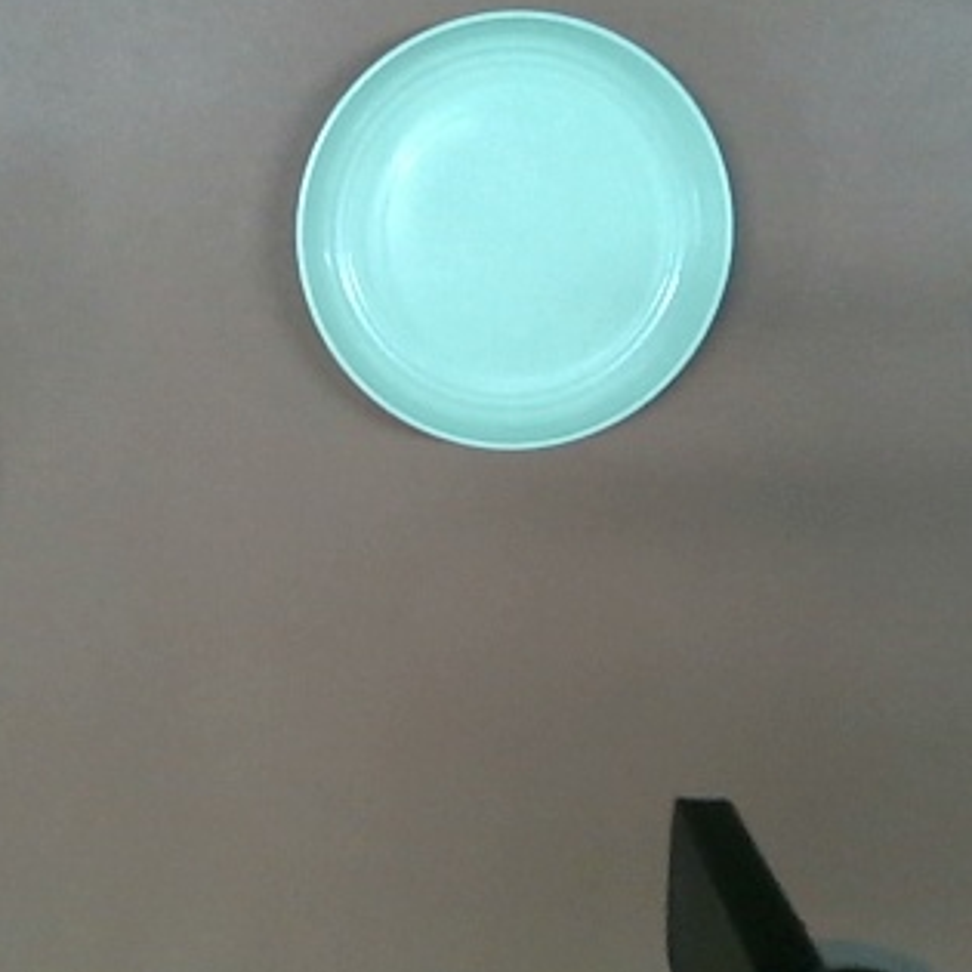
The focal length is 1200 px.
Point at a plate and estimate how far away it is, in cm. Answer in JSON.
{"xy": [516, 232], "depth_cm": 56.6}
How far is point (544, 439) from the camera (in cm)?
56.7
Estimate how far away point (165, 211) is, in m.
0.57
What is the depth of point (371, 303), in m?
0.57
